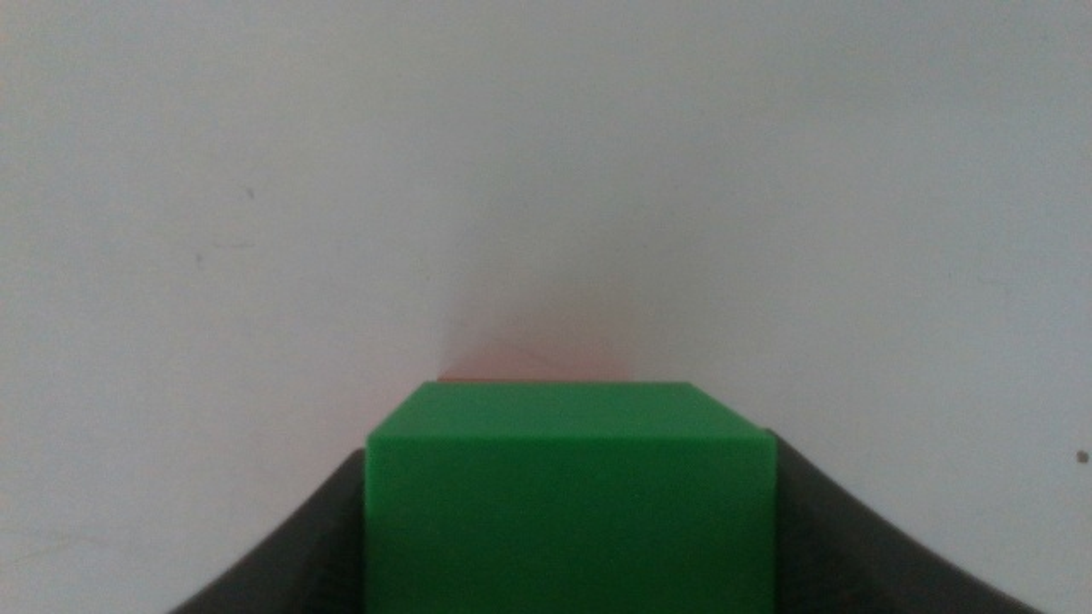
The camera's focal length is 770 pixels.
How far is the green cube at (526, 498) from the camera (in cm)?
10.0
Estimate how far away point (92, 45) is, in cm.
18.2
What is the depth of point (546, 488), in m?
0.106
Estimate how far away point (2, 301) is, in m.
0.182
